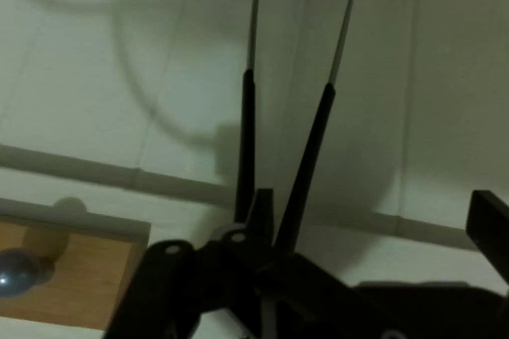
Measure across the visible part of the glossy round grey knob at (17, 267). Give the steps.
Physical size ≈ 1.9 cm
Endpoints: (17, 248), (17, 295)
Apparent size = 295 - 248 = 47 px
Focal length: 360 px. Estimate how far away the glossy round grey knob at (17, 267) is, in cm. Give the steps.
Depth = focal length × physical size / apparent size = 360 × 1.9 / 47 = 14.6 cm
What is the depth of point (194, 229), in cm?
19.8
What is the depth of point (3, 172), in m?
0.191
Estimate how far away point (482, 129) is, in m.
0.263
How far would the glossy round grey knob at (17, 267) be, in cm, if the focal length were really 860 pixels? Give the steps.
Depth = focal length × physical size / apparent size = 860 × 1.9 / 47 = 34.8 cm
